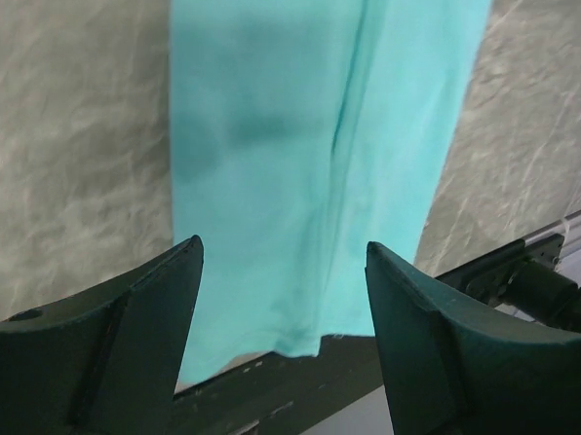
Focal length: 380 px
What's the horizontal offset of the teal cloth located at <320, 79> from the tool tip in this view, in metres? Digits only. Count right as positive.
0.018
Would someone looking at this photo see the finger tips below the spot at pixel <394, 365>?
No.
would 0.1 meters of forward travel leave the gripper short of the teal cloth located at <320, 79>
Yes.
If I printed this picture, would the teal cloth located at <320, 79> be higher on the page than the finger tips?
Yes.
